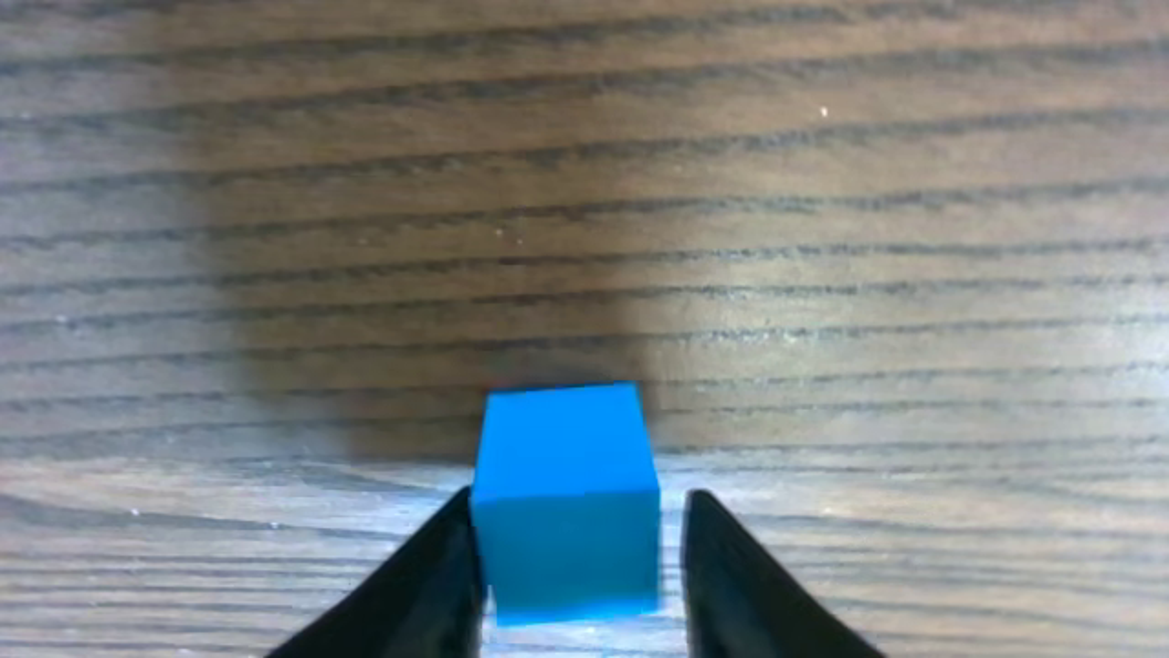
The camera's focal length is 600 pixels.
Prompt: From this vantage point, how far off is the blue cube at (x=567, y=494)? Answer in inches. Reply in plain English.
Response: The camera sees the blue cube at (x=567, y=494) at a depth of 3.1 inches.

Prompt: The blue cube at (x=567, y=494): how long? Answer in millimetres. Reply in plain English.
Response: The true length of the blue cube at (x=567, y=494), not its pixel size, is 35 millimetres.

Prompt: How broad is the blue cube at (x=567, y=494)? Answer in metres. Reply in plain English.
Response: Edge to edge, the blue cube at (x=567, y=494) spans 0.025 metres.

